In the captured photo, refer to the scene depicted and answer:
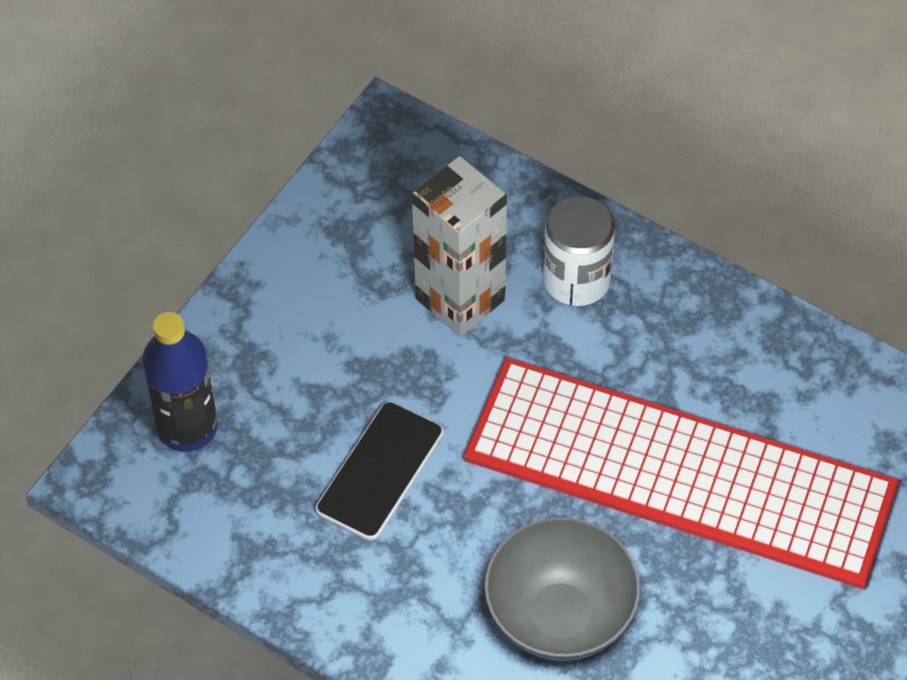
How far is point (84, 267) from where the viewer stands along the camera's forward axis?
364.0 cm

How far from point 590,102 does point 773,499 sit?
1195 millimetres

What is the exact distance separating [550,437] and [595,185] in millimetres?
1014

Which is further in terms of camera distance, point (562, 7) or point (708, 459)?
point (562, 7)

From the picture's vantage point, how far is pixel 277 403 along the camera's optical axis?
9.165 feet

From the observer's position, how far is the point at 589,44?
12.593ft

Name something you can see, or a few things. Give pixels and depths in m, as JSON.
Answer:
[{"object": "box", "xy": [459, 246], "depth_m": 2.684}, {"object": "bowl", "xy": [562, 588], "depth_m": 2.671}]

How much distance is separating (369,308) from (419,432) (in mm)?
170

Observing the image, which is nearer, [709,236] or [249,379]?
[249,379]

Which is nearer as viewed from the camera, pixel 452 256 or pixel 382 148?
pixel 452 256

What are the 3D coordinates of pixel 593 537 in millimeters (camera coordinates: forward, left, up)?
(2656, -142, -200)

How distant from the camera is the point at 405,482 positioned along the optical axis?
2733 mm

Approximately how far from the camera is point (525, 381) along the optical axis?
2786 mm

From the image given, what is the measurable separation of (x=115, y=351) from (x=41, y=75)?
1.619 feet

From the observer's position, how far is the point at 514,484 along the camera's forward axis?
8.988 feet

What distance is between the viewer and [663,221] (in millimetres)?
3673

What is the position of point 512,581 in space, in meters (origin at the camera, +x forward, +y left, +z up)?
(2.660, -0.060, -0.245)

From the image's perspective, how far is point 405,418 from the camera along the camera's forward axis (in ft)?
9.098
